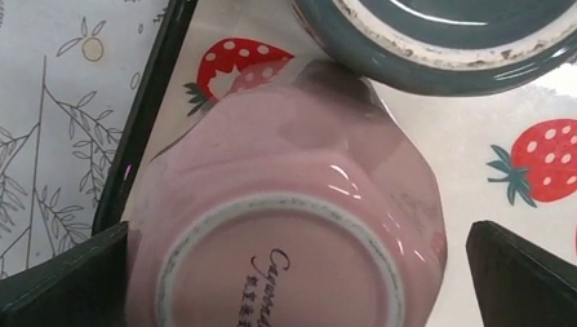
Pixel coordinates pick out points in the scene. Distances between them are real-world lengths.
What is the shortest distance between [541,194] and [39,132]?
0.20m

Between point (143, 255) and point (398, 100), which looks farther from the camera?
point (398, 100)

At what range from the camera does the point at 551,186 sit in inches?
8.32

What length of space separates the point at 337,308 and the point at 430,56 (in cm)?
5.6

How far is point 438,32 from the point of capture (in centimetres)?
11.6

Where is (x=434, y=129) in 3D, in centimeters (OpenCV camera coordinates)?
(5.6, -1.3, 20.8)

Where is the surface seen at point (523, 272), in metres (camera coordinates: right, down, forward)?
(0.048, 0.022, 0.110)

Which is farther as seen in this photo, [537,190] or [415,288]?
[537,190]

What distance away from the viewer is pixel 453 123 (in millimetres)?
207

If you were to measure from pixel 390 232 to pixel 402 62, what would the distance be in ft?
0.13

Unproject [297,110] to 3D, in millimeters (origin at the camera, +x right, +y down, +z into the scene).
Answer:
(2, -11, 115)

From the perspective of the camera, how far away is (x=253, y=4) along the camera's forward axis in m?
0.20

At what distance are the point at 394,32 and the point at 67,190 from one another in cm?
15.9

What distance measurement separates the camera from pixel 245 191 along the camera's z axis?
0.331 ft

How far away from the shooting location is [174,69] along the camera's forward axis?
0.20m

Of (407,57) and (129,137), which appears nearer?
(407,57)

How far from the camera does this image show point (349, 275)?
0.10 meters

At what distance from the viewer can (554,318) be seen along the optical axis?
9.5 cm

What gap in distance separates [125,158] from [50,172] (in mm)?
40

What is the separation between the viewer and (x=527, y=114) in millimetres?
205

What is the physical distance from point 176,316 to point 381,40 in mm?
69
